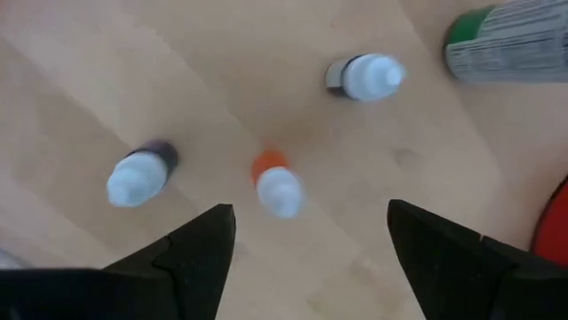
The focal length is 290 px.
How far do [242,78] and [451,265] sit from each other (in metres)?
0.114

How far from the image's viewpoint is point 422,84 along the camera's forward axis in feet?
0.503

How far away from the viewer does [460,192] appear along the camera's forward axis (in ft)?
0.576

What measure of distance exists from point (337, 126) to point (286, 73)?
3.9 cm

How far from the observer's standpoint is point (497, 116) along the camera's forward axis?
0.542 feet

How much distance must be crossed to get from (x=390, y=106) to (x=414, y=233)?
8.6 cm

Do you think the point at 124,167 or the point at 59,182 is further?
the point at 59,182

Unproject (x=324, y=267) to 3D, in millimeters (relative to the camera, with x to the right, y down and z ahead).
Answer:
(24, 65, 176)

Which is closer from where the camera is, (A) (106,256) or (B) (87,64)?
(B) (87,64)

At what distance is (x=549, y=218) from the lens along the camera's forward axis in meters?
0.182

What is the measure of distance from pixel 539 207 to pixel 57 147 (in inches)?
11.21

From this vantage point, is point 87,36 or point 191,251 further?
point 87,36

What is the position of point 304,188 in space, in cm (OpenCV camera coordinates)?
(1.1, 1.4, 15.9)

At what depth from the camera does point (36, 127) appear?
130 millimetres

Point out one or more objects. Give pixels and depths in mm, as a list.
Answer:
- purple bottle (141,173): 107 mm
- dark bottle (364,77): 104 mm
- white cap (277,185): 112 mm

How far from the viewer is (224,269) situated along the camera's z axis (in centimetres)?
9.0

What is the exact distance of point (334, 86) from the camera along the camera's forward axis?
0.448ft

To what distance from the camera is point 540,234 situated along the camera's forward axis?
0.186m
